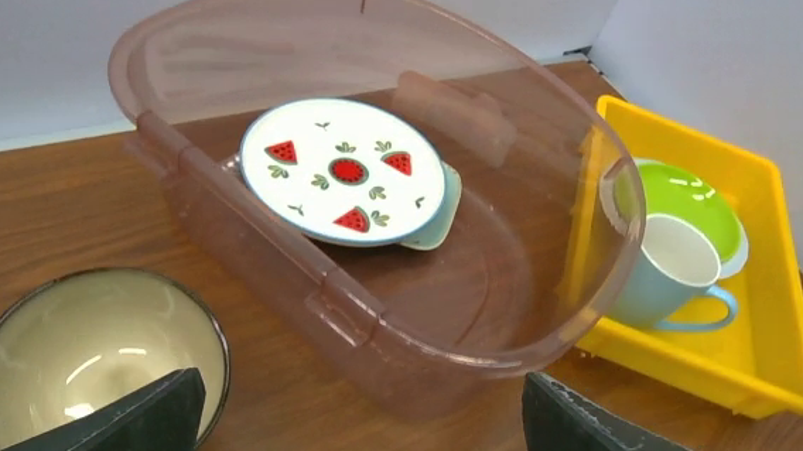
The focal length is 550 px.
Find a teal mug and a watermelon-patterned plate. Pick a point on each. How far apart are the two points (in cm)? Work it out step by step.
Teal mug: pixel (679, 265), depth ≈ 49.9 cm
Watermelon-patterned plate: pixel (340, 166), depth ≈ 55.8 cm
Difference across the image ≈ 33.1 cm
Depth difference = 55.8 − 49.9 = 5.9 cm
Distance = √(difference across the image² + depth difference²) = √(33.1² + 5.9²) = 33.6 cm
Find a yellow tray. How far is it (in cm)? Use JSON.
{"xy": [759, 349], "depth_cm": 57.3}
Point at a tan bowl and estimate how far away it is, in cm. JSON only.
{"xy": [96, 332], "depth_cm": 33.3}
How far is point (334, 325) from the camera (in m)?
0.330
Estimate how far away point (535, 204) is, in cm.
59.1
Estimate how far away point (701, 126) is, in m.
0.804
